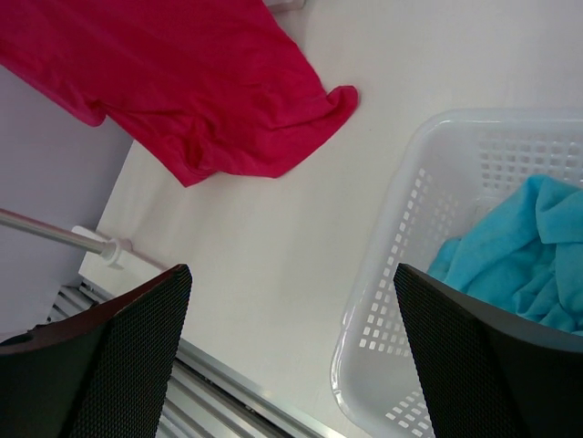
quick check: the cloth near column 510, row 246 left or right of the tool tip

right

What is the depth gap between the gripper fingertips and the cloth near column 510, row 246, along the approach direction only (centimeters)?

9.2 cm

